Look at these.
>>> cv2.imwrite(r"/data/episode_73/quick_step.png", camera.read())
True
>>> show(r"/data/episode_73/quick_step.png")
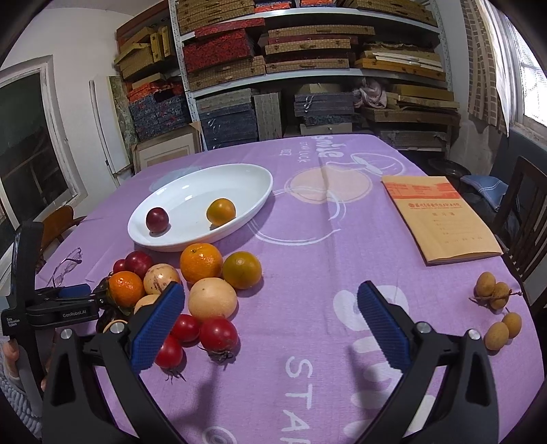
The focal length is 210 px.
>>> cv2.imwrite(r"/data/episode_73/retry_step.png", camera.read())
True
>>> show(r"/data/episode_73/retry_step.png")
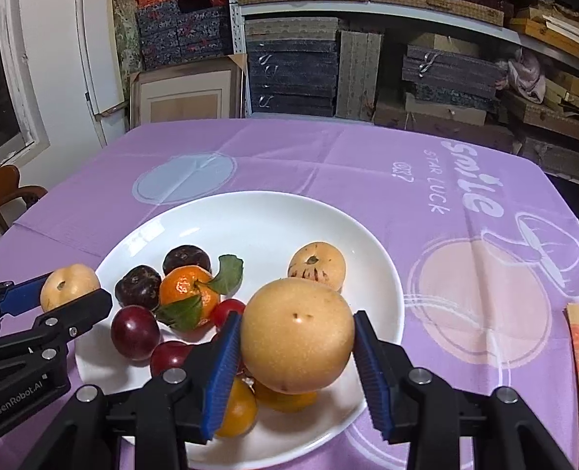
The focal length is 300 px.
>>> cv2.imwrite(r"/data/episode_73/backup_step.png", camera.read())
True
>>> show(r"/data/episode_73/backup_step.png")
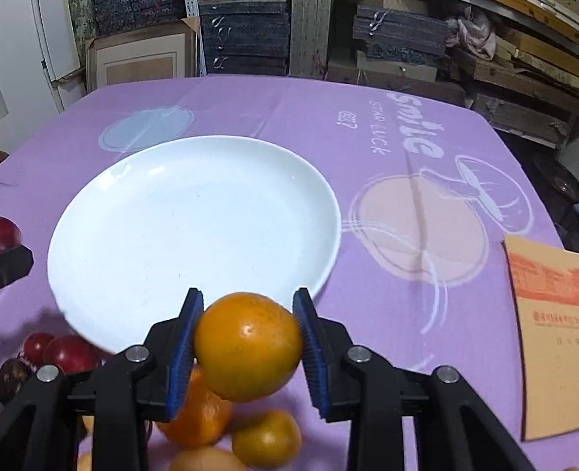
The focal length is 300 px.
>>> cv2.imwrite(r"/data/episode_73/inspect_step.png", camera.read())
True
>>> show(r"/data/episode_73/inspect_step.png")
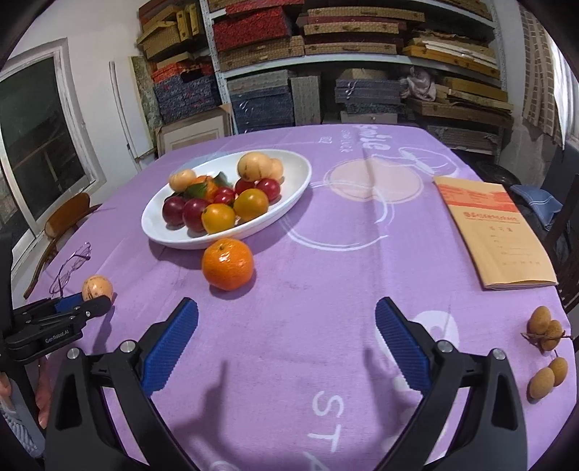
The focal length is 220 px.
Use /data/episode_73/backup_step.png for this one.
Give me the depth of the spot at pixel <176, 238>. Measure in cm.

Looks like 26.0 cm.

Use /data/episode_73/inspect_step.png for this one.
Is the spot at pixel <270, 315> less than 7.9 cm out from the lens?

no

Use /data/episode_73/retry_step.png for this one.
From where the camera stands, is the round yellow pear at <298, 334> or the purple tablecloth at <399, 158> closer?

Looks like the round yellow pear.

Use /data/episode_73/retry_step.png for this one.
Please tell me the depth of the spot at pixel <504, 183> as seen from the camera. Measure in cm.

The camera is 39.0 cm from the spot at pixel <504, 183>.

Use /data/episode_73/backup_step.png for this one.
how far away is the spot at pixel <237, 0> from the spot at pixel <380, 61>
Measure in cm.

About 65.3 cm, straight-line.

